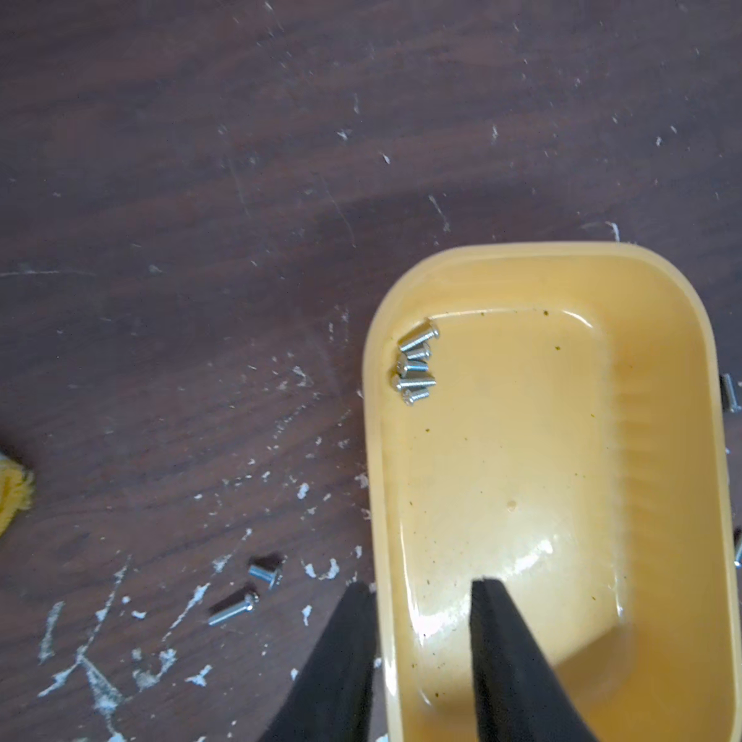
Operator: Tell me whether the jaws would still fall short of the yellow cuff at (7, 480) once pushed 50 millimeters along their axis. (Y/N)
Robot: Y
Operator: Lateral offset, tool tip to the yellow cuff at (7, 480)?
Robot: left: 181 millimeters
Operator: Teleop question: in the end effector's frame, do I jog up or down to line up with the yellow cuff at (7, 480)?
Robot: down
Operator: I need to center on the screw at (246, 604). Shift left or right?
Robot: left
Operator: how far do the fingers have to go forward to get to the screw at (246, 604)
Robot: 72 millimeters
